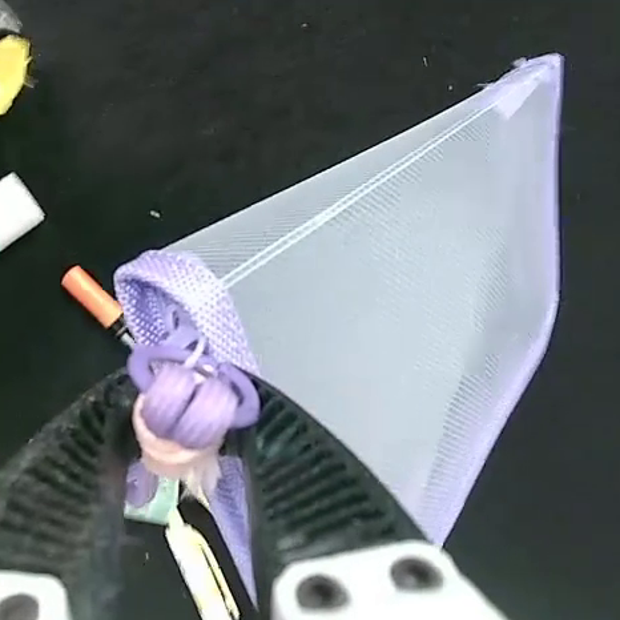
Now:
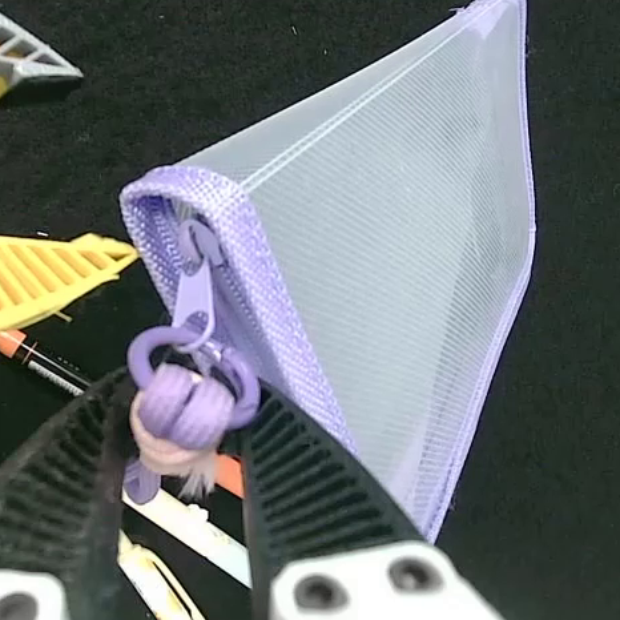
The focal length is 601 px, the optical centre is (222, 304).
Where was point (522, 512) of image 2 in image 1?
[544, 564]
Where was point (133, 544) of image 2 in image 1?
[185, 524]
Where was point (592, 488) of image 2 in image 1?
[613, 554]
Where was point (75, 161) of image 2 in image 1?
[197, 149]
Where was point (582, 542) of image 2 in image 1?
[592, 601]
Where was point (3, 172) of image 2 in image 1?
[129, 147]
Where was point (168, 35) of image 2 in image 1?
[307, 42]
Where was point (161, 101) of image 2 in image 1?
[288, 106]
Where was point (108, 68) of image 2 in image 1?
[245, 65]
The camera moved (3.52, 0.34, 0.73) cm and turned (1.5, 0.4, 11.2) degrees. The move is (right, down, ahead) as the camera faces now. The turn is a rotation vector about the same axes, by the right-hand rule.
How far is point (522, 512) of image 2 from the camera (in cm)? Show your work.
Same point in image 1: (544, 564)
Lens distortion: small
With the camera's turn undone = (544, 564) rotated by (-1.5, -0.4, -11.2) degrees = (588, 514)
Parallax in x = 588 - 522 = 66 px
Pixels from centre = 588 - 222 = 366 px
Depth = (focal length * move right - pixels from centre * move ahead) / parallax = (601 * 3.52 - 366 * 0.73) / 66 = (2115.52 - 267.18) / 66 = 1848.34 / 66 = 28.0 cm
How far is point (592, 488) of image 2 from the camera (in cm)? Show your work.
Same point in image 1: (613, 554)
Lens distortion: small
With the camera's turn undone = (613, 554) rotated by (-1.5, -0.4, -11.2) degrees = (654, 490)
Parallax in x = 654 - 592 = 62 px
Pixels from centre = 654 - 222 = 432 px
Depth = (focal length * move right - pixels from centre * move ahead) / parallax = (601 * 3.52 - 432 * 0.73) / 62 = (2115.52 - 315.36) / 62 = 1800.16 / 62 = 29.0 cm
